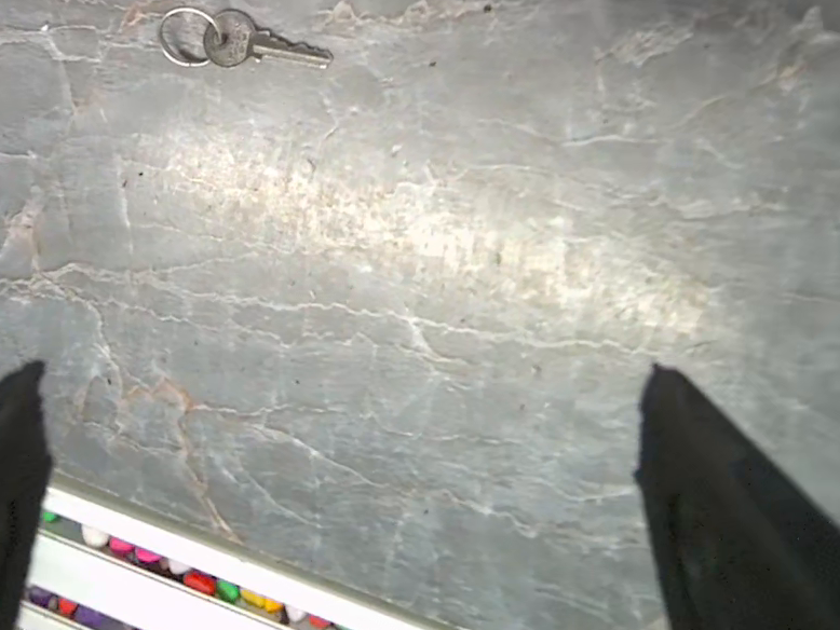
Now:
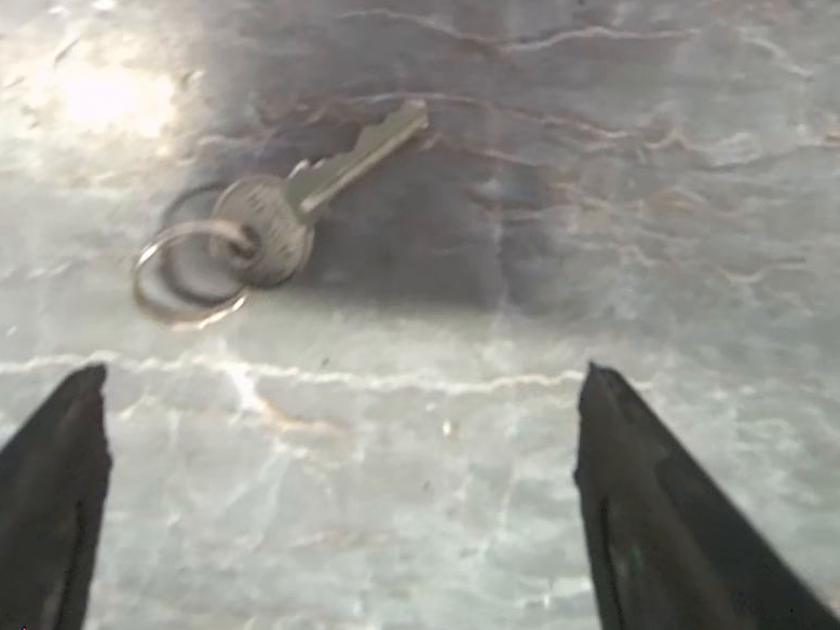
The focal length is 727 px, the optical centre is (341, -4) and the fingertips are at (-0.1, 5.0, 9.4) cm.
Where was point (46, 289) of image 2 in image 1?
[310, 262]
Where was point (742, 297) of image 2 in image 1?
[710, 300]
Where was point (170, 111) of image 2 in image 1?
[383, 167]
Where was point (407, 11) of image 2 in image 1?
[511, 121]
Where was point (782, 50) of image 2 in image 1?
[720, 154]
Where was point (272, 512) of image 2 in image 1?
[428, 417]
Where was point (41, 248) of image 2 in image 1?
[310, 238]
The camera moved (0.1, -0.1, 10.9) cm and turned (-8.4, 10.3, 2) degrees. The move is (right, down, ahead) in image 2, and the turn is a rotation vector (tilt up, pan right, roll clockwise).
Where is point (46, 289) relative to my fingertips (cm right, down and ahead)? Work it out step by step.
Match in image 1: (310, 262)
Lens distortion: small
Without the rotation = (310, 262) rotated by (8.4, -10.3, -2) degrees = (188, 154)
Parallax in x = 188 - 46 = 142 px
Pixels from centre = 188 - 341 = -153 px
Depth = (focal length * move right - pixels from centre * move ahead) / parallax = (727 * 0.1 - (-153) * 10.9) / 142 = (72.7 - (-1667.7)) / 142 = 1740.4 / 142 = 12.3 cm
Right of the camera ≈ -5.0 cm
Down from the camera ≈ 4.7 cm
Offset = (right, down, depth) - fingertips = (-5.0, 4.7, 12.3) - (-0.1, 5.0, 9.4) = (-4.9, -0.3, 2.9) cm
Between the fingers? no
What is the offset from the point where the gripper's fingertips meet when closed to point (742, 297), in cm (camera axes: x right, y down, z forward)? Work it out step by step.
Match in image 1: (710, 300)
Lens distortion: small
Without the rotation = (710, 300) rotated by (8.4, -10.3, -2) degrees = (553, 156)
Parallax in x = 553 - 742 = -189 px
Pixels from centre = 553 - 341 = 212 px
Depth = (focal length * move right - pixels from centre * move ahead) / parallax = (727 * 0.1 - 212 * 10.9) / (-189) = (72.7 - 2310.8) / (-189) = -2238.1 / (-189) = 11.8 cm
Right of the camera ≈ 6.4 cm
Down from the camera ≈ 4.6 cm
Offset = (right, down, depth) - fingertips = (6.4, 4.6, 11.8) - (-0.1, 5.0, 9.4) = (6.5, -0.4, 2.4) cm
Between the fingers? no
